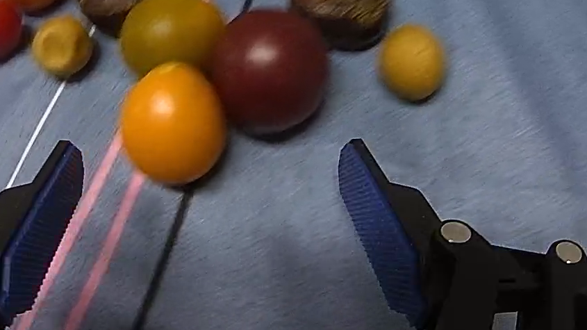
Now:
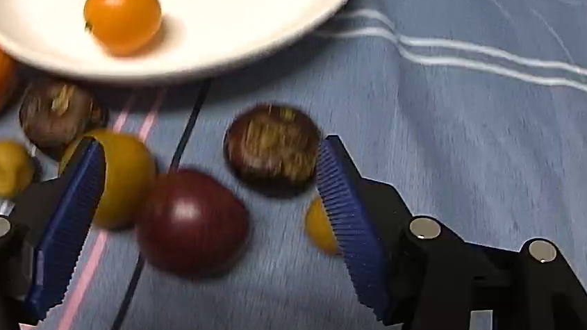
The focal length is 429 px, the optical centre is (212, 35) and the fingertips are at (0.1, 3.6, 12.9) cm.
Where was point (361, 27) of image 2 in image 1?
out of view
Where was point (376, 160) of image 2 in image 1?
[440, 11]
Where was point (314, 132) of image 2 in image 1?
out of view
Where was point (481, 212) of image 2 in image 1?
[548, 65]
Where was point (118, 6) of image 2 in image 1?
out of view
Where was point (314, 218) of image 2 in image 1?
[392, 55]
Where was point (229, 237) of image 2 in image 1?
[307, 75]
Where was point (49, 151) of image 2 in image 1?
[108, 23]
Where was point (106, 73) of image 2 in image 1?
out of view
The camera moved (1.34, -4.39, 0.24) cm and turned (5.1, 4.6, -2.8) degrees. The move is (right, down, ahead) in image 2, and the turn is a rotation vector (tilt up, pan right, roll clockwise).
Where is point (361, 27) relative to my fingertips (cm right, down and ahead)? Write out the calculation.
In image 1: out of view, so can't triangulate
Estimated depth ≈ 22.6 cm
Right of the camera ≈ 8.2 cm
Down from the camera ≈ -0.4 cm
From the fingertips = (right, down, depth) - fingertips = (8.2, -0.4, 22.6) - (0.1, 3.6, 12.9) = (8.1, -4.0, 9.7) cm
If I closed now, would that point be between the fingertips? no
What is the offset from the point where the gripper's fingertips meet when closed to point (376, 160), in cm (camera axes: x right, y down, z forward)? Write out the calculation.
In image 1: (440, 11)
Lens distortion: too large to triangulate
Estimated depth ≈ 17.0 cm
Right of the camera ≈ 7.1 cm
Down from the camera ≈ 5.4 cm
From the fingertips = (right, down, depth) - fingertips = (7.1, 5.4, 17.0) - (0.1, 3.6, 12.9) = (7.0, 1.8, 4.1) cm
If I closed now, would that point be between the fingertips? no
